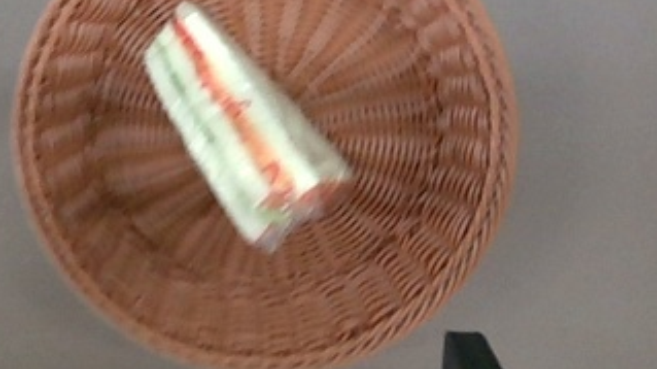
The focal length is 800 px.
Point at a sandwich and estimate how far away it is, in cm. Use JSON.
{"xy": [237, 128], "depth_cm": 41.7}
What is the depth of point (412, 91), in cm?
50.0
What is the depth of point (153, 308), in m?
0.50
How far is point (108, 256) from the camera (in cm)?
50.0
